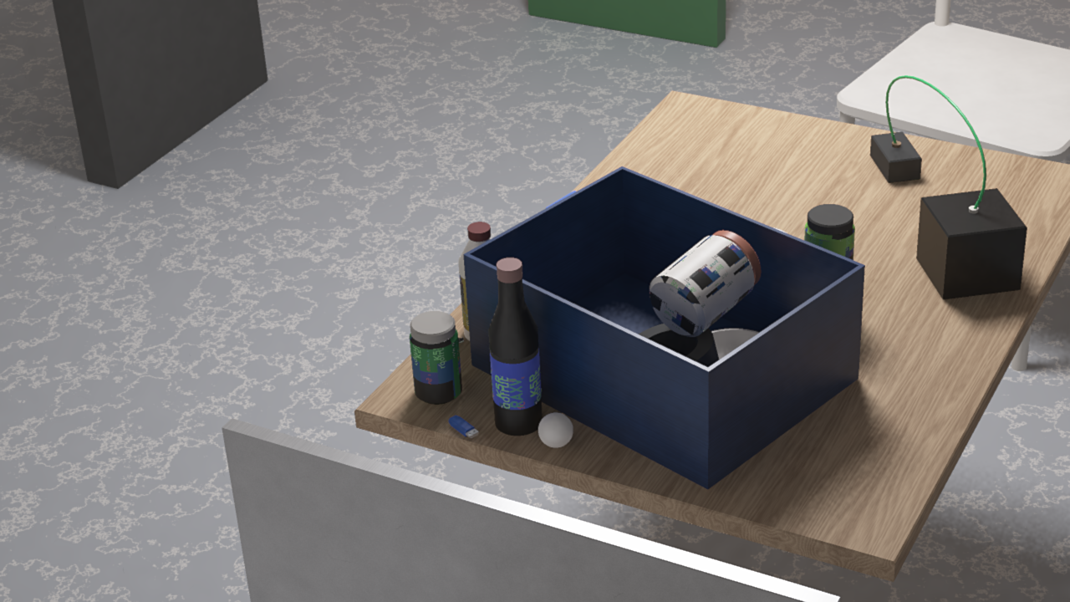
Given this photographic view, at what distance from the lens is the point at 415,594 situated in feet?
7.034

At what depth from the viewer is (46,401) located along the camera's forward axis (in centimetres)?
357.0

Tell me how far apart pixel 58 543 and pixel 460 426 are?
1156 mm

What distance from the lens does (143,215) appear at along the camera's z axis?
13.641 ft

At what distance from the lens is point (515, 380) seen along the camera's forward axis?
7.530ft

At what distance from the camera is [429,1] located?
5.075 metres

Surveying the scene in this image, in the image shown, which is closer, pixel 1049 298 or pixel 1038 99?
pixel 1038 99

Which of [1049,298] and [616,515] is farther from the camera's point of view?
[1049,298]

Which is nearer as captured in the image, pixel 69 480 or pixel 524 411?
pixel 524 411

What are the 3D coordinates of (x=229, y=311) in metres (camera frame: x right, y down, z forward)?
(-0.616, 0.021, 3.809)

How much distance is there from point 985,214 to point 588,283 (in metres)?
0.543

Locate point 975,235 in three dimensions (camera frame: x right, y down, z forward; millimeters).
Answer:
(584, -87, 2506)

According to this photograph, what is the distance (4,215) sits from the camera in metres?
4.186

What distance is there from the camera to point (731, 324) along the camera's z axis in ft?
8.276

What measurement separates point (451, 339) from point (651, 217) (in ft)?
1.185

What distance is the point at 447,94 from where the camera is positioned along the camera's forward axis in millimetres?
4593

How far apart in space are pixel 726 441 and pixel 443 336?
0.381 meters

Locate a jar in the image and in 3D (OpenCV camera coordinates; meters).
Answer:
[435, 358], at (-0.124, 0.071, 2.359)
